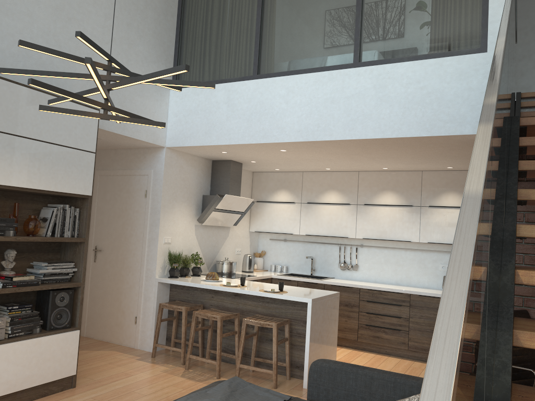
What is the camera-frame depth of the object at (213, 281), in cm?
548.8
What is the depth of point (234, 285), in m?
5.14
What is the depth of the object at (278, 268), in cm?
726.1
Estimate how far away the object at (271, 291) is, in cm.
482.7
